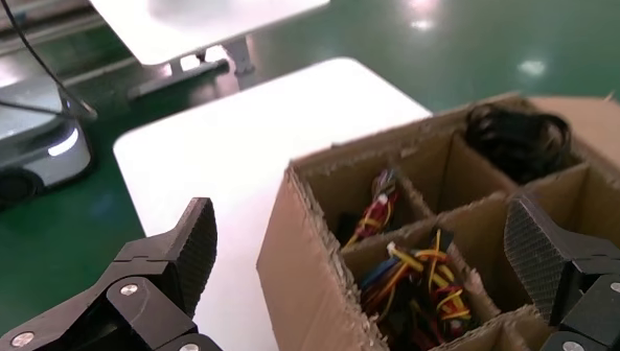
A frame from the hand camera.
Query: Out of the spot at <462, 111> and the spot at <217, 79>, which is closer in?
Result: the spot at <462, 111>
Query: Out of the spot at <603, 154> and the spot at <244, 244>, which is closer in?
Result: the spot at <603, 154>
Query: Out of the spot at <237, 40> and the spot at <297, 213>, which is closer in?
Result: the spot at <297, 213>
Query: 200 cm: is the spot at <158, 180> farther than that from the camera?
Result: no
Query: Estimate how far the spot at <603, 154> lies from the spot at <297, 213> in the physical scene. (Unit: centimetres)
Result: 27 cm
